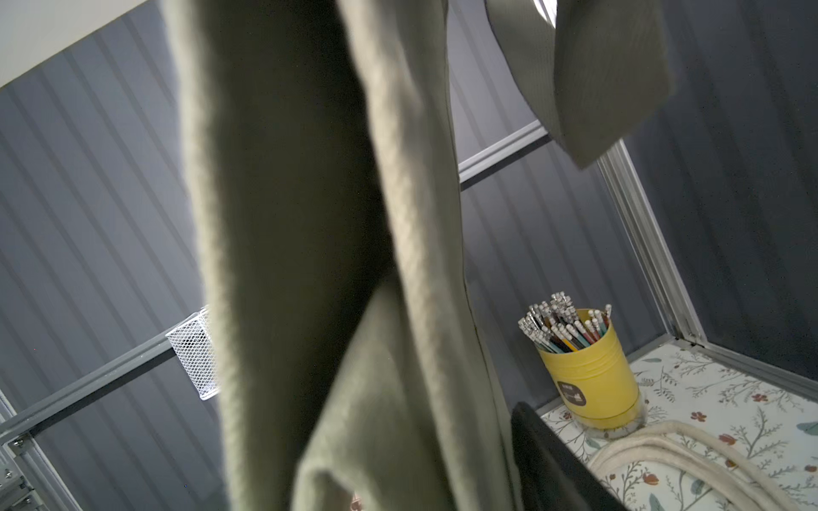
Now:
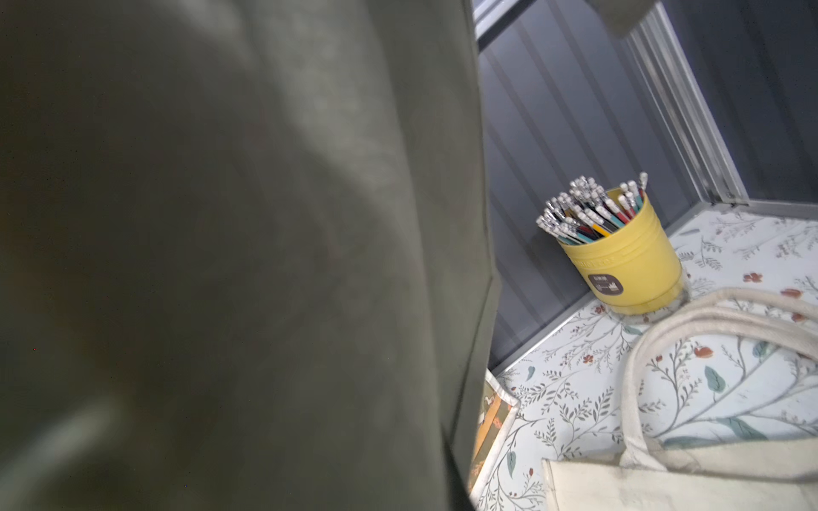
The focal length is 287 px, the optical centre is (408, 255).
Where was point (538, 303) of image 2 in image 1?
[515, 396]
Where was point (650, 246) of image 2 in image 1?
[610, 368]
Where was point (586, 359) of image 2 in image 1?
hidden
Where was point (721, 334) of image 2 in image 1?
[666, 464]
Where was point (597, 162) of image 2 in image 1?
[577, 279]
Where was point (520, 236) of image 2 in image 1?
[505, 331]
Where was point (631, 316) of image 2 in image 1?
[593, 429]
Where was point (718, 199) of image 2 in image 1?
[681, 336]
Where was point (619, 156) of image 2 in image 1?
[596, 277]
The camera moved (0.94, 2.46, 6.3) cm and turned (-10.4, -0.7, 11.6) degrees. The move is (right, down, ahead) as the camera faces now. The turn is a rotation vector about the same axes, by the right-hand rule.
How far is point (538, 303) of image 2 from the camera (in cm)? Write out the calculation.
In image 1: (515, 396)
Lens distortion: small, but non-square pixels can throw off triangulation
Estimated depth ≈ 52.7 cm
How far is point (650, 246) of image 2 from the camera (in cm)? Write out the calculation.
In image 1: (610, 368)
Lens distortion: small
With the camera's turn undone = (610, 368) rotated by (10.4, 0.7, -11.6) degrees = (620, 271)
Parallax in x = 620 − 650 = -30 px
Pixels from centre = 620 − 408 = 212 px
Depth = (focal length × move right − pixels from centre × move ahead) ÷ parallax = (287 × 0.94 − 212 × 6.3) ÷ (-30) = (269.78 − 1335.6) ÷ (-30) = -1065.82 ÷ (-30) = 35.5 cm
